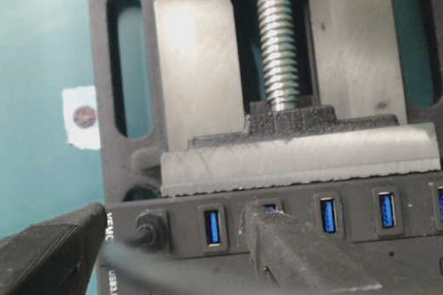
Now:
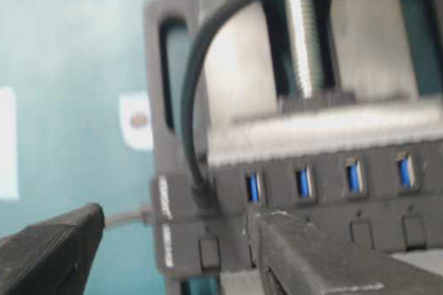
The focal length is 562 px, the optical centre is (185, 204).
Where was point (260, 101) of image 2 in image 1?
[224, 111]
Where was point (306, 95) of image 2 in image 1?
[278, 108]
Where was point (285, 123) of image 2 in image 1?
[253, 144]
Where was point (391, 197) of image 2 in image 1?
[370, 240]
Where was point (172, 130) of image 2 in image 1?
[123, 130]
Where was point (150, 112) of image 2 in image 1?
[97, 108]
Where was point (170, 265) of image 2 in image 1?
out of view
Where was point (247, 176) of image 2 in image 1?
[206, 212]
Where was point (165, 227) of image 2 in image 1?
[111, 269]
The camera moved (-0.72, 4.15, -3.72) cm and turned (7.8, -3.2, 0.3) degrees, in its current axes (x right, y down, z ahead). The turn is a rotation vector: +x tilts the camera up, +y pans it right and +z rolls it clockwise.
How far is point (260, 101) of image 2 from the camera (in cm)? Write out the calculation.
Match in image 1: (224, 111)
Lens distortion: small
Corrected for the turn = (224, 111) rotated by (-7.8, 3.2, -0.3) degrees = (255, 188)
Shift in y = 188 − 101 = 87 px
Pixels from centre = 188 − 204 = -16 px
Depth = (focal length × move down − pixels from centre × move ahead) / shift = (562 × 4.15 − (-16) × (-3.72)) / 87 = (2332.3 − 59.52) / 87 = 2272.78 / 87 = 26.1 cm
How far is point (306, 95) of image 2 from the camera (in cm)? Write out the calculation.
Match in image 1: (278, 108)
Lens distortion: small
Corrected for the turn = (278, 108) rotated by (-7.8, 3.2, -0.3) degrees = (309, 184)
Shift in y = 184 − 95 = 89 px
Pixels from centre = 184 − 204 = -20 px
Depth = (focal length × move down − pixels from centre × move ahead) / shift = (562 × 4.15 − (-20) × (-3.72)) / 89 = (2332.3 − 74.4) / 89 = 2257.9 / 89 = 25.4 cm
